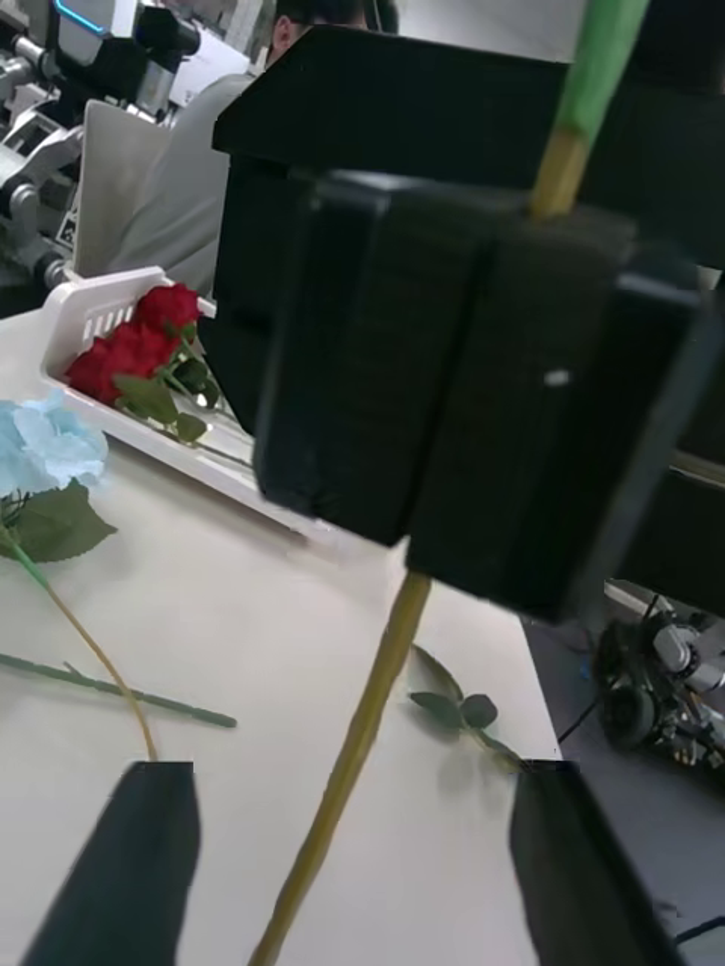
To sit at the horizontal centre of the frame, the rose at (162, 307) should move right.
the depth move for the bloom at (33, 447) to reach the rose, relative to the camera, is farther
